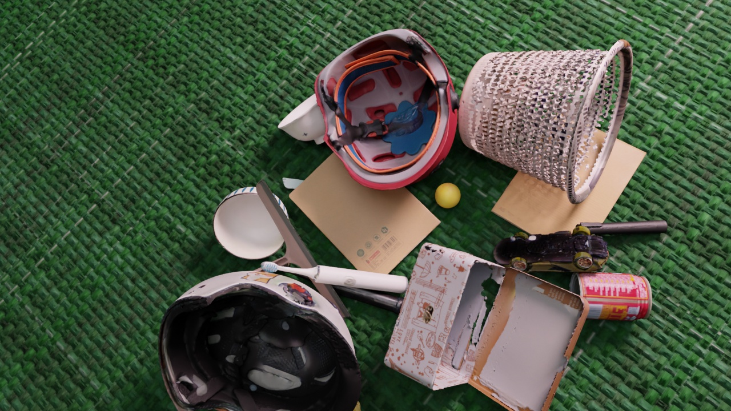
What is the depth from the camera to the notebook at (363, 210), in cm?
84.3
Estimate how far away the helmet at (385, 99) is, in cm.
79.6
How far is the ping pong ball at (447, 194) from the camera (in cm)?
83.0
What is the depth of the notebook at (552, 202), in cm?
82.6
